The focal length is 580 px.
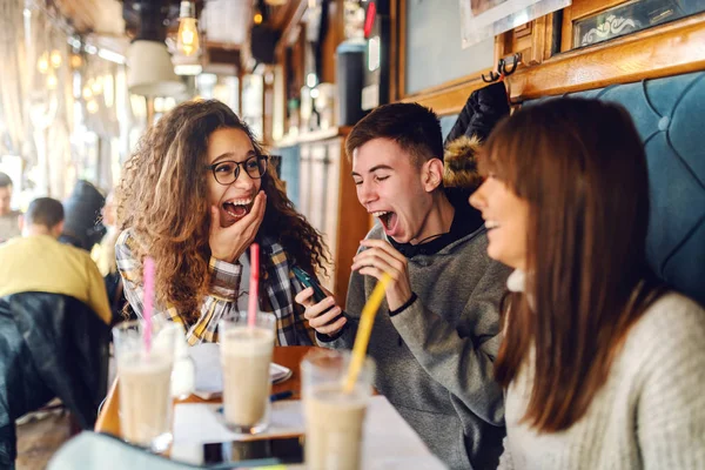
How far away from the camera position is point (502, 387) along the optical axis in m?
1.26

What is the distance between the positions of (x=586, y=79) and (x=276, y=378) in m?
1.18

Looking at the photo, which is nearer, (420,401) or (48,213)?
(420,401)

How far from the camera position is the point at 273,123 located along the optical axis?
881 centimetres

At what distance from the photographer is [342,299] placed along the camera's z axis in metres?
4.41

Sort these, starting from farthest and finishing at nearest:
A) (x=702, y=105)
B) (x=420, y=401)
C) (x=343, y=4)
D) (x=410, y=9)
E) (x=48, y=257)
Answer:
(x=343, y=4)
(x=410, y=9)
(x=48, y=257)
(x=420, y=401)
(x=702, y=105)

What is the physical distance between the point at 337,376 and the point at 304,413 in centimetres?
7

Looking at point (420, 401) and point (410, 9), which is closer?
point (420, 401)

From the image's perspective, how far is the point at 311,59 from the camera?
5.70m

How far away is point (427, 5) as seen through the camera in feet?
9.71

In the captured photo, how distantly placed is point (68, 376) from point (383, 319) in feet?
5.30

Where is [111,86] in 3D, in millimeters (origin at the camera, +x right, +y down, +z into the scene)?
(-3621, -2229, 8719)

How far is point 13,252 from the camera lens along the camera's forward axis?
2.70 meters

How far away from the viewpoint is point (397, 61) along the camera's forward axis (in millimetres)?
3361

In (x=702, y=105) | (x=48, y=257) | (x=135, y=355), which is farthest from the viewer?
(x=48, y=257)

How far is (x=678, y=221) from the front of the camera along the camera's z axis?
128 cm

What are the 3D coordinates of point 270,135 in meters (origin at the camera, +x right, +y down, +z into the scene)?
(-1.27, -1.55, 9.06)

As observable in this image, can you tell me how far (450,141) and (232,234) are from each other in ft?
2.95

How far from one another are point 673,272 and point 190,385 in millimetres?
1084

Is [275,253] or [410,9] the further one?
[410,9]

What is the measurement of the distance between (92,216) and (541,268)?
3.88 m

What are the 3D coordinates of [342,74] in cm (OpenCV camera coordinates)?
(-7, -106, 384)

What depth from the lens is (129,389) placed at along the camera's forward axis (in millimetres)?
941
